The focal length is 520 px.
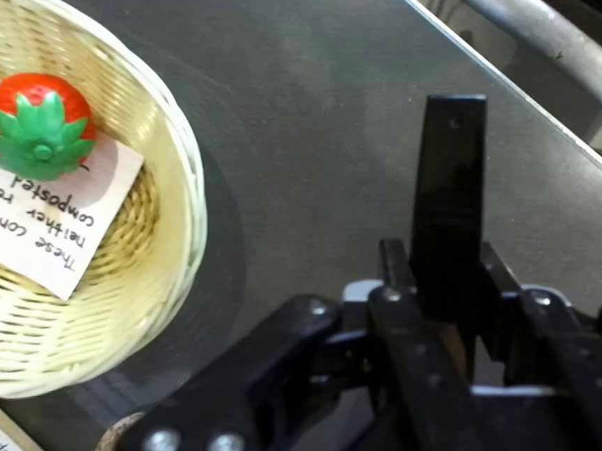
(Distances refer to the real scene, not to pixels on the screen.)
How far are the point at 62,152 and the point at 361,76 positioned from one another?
132mm

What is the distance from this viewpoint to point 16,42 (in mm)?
237

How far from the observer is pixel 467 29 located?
106.6 centimetres

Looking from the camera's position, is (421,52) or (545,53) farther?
(545,53)

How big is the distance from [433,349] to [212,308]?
0.578 feet

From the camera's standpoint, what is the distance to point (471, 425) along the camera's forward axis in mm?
76

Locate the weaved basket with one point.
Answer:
(196, 194)

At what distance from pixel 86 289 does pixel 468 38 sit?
3.365ft

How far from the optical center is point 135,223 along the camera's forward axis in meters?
0.257

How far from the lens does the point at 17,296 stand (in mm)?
255

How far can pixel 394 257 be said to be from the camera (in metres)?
0.152

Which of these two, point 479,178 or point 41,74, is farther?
point 41,74

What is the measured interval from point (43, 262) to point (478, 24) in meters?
1.046

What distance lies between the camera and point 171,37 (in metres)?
0.252

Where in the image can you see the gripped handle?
[449,174]

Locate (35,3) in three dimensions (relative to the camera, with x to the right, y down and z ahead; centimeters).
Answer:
(-10.3, -8.6, 21.0)

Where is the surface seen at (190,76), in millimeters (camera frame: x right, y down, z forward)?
(-52, -72, 252)

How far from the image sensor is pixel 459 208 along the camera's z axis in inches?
6.06

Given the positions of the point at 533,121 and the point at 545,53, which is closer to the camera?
the point at 533,121
